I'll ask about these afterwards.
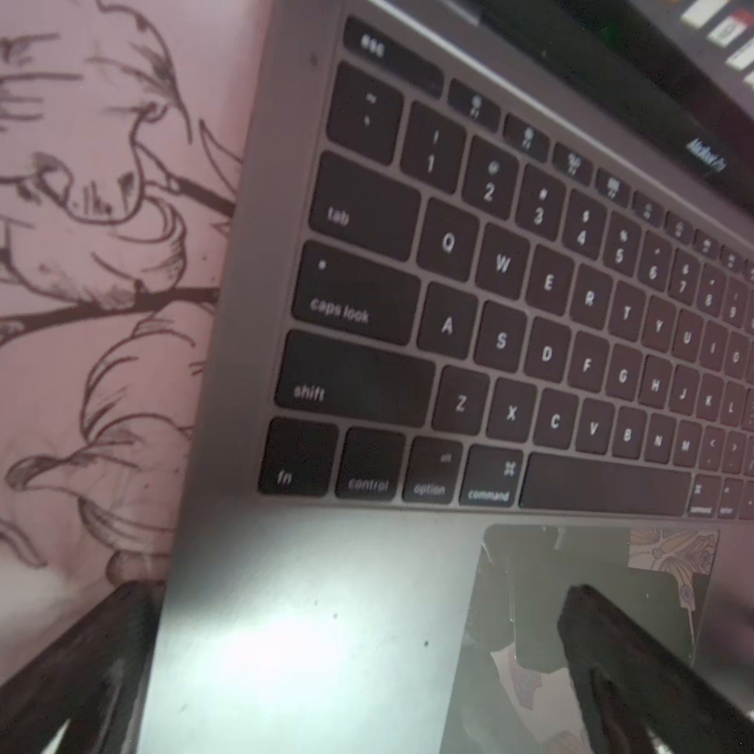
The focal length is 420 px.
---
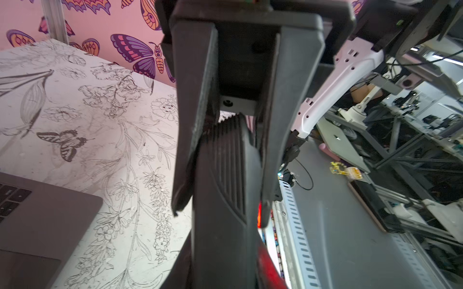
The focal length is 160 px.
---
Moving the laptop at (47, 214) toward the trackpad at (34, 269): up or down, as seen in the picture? Down.
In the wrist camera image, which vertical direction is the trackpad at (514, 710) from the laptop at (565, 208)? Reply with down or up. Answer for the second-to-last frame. Down.
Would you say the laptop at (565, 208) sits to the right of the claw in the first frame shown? Yes.
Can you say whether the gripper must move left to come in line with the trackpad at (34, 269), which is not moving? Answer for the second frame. Yes.
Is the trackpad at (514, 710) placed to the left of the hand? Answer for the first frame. No.
